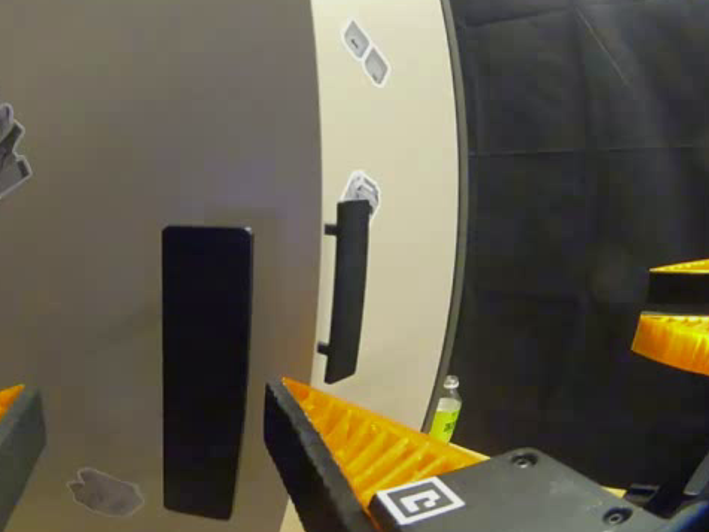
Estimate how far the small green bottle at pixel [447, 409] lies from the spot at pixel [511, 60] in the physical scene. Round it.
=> roughly 95cm
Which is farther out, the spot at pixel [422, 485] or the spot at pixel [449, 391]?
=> the spot at pixel [449, 391]
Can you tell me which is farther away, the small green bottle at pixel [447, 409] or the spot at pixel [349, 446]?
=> the small green bottle at pixel [447, 409]
